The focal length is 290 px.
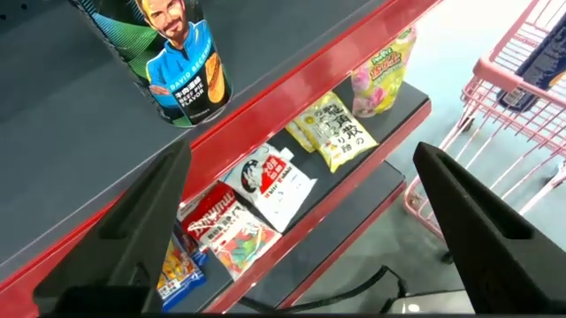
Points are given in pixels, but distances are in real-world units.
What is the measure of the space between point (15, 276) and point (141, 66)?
163 mm

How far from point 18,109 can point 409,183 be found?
3.582 feet

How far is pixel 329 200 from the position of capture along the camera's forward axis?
63.2 cm

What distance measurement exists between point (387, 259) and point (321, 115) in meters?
0.608

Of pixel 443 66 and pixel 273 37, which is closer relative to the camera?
pixel 273 37

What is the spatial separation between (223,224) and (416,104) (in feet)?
1.754

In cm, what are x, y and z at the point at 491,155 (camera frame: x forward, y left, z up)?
(114.5, -83.2, 4.6)

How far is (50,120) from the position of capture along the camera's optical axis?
0.256m

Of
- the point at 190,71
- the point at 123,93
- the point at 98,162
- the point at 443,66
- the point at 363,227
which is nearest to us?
the point at 190,71

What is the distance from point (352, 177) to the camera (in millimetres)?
647

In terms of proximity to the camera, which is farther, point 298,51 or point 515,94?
point 515,94

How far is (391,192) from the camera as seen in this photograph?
3.256 ft

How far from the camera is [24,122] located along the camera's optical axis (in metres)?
0.259

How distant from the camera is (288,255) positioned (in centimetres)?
93.5

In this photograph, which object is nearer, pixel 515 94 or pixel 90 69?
pixel 90 69

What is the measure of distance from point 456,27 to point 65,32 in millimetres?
1621

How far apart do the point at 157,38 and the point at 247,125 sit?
97mm

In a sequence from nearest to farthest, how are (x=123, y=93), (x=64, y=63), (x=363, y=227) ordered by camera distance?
(x=123, y=93) → (x=64, y=63) → (x=363, y=227)

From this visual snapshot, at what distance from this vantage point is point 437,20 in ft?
4.653

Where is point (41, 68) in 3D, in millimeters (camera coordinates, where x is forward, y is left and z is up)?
(295, 248, 102)

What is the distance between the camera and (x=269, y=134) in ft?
0.850

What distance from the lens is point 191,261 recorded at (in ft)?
1.823

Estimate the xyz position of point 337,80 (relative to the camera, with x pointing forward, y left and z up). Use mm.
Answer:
(278, -53, 83)
